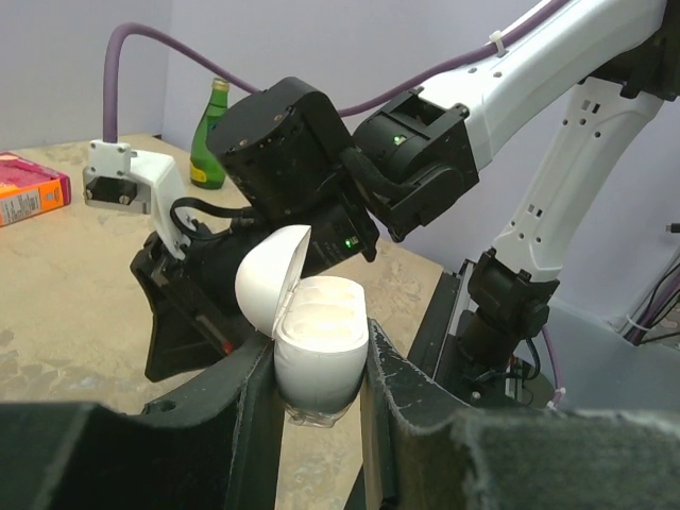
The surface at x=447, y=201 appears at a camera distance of 266 millimetres.
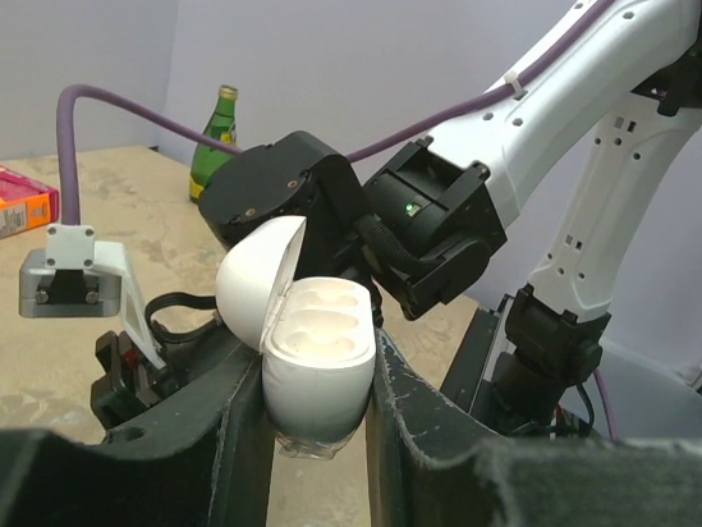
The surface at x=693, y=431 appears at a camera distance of 614 millimetres.
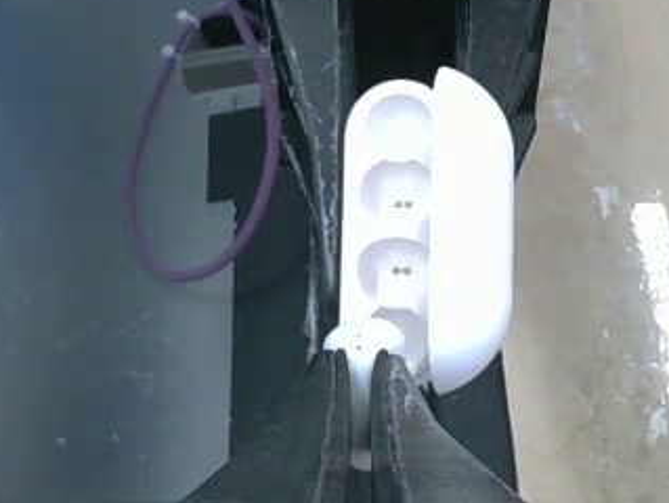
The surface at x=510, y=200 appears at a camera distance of 161 millimetres.
